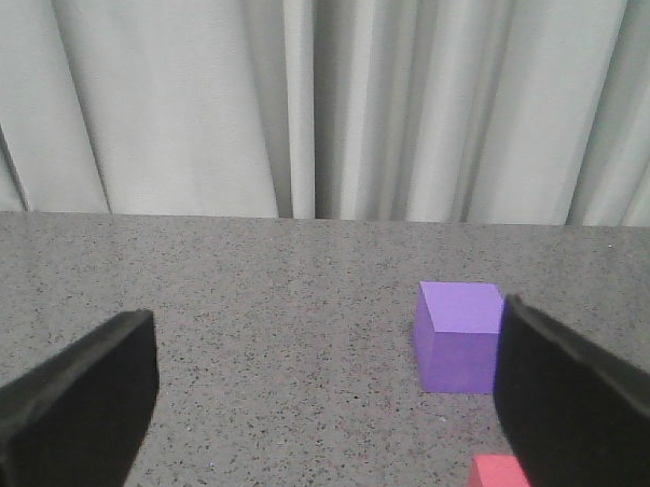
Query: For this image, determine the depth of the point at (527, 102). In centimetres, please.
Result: Approximately 58.0 cm.
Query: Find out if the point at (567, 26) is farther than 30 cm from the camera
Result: yes
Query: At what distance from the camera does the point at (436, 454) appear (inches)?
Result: 14.2 in, roughly.
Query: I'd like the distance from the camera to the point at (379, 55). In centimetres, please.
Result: 55.5 cm, roughly.
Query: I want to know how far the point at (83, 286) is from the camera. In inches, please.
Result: Maybe 19.7 in.
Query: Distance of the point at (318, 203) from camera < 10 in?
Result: no
